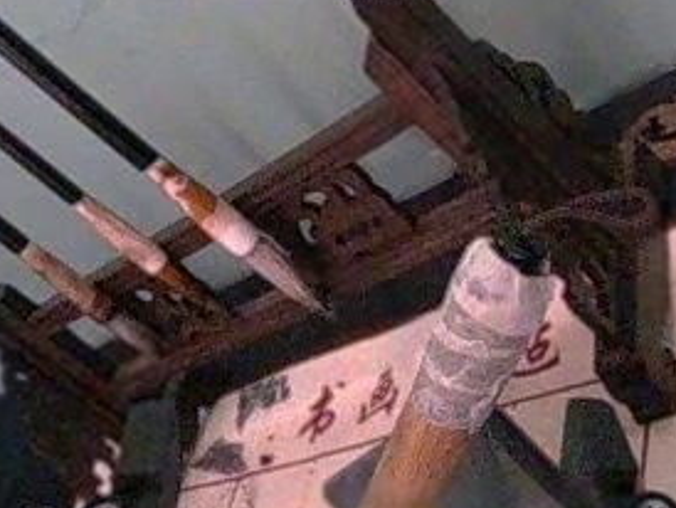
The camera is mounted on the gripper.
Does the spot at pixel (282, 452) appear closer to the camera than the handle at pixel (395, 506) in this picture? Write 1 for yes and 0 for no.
0
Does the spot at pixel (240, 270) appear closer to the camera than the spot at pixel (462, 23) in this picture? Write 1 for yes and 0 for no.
0
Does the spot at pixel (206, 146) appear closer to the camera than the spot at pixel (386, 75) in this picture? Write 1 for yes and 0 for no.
0
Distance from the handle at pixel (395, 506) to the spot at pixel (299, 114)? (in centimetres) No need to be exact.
31
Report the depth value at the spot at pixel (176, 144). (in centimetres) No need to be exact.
49
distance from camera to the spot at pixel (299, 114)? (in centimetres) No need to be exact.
46
